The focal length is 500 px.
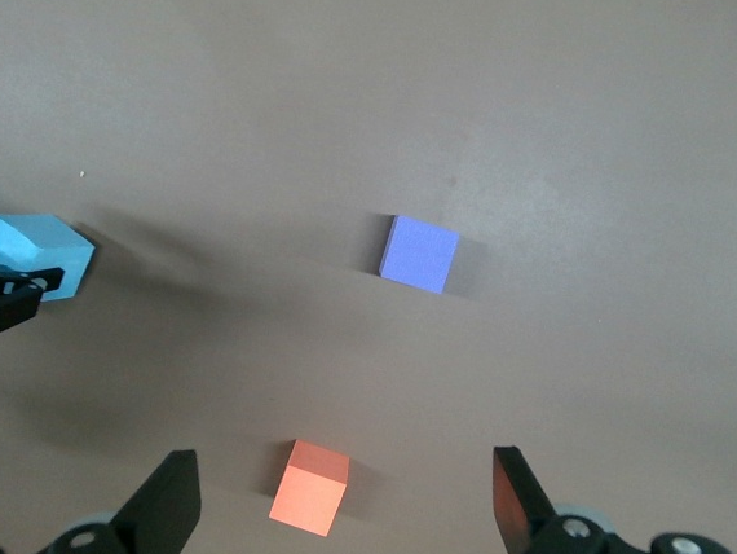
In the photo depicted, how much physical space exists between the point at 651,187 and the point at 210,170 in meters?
0.457

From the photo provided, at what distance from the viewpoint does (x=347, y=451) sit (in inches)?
21.75

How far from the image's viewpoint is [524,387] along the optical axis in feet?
1.778

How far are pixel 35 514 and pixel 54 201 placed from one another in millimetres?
350

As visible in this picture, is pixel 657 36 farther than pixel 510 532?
Yes

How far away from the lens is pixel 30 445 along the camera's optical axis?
1.811 feet

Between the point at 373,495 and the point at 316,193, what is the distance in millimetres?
338

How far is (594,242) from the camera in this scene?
521mm

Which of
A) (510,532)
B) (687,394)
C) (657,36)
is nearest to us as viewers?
(510,532)

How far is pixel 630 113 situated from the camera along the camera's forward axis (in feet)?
1.652

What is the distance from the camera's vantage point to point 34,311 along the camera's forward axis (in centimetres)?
42.5

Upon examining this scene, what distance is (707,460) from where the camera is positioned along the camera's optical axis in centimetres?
55.2

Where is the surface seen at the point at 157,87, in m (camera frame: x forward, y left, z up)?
(0.502, 0.212, 0.190)

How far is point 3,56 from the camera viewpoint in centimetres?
49.7

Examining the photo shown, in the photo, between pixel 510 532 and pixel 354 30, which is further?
pixel 354 30

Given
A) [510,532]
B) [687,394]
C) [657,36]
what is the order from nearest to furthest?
[510,532] < [657,36] < [687,394]

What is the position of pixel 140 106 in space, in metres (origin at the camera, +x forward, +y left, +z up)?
(0.504, 0.229, 0.171)

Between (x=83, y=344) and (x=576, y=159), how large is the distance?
553mm

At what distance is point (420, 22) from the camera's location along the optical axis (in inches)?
19.43

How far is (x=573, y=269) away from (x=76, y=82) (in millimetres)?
542

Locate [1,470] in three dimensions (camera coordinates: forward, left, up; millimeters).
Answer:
(556, 404, -213)

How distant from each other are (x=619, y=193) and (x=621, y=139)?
0.056m

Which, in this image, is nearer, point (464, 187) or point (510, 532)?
point (510, 532)
